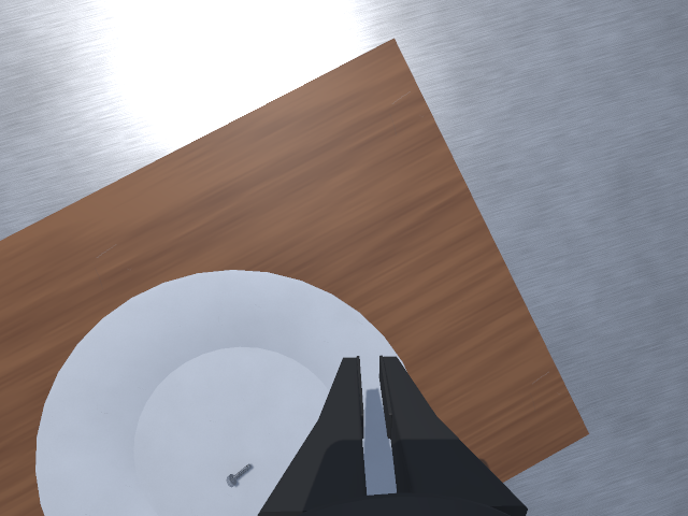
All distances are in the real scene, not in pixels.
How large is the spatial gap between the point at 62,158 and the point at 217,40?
0.12 meters

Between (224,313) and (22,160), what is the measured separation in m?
0.16

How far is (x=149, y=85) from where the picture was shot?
0.21 metres

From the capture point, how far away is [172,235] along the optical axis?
216 millimetres

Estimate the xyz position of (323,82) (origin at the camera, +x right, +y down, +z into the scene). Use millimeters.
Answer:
(-13, -113, 217)

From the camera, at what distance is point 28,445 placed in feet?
0.71

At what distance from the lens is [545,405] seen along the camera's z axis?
0.24 meters

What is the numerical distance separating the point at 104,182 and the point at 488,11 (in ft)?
0.90

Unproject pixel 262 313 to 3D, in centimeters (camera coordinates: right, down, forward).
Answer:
(-5.1, 3.5, 21.1)

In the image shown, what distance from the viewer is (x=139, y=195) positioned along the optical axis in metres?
0.21

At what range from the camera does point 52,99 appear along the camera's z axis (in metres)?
0.21

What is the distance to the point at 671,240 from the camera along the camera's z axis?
238 mm

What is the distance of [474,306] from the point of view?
0.23 meters

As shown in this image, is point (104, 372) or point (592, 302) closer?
point (104, 372)

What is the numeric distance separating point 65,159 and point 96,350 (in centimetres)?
12.1

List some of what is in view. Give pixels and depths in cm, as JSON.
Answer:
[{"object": "bolt", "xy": [233, 478], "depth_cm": 21.7}, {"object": "plate", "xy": [203, 398], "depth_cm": 21.8}]

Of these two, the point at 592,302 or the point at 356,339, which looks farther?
the point at 592,302
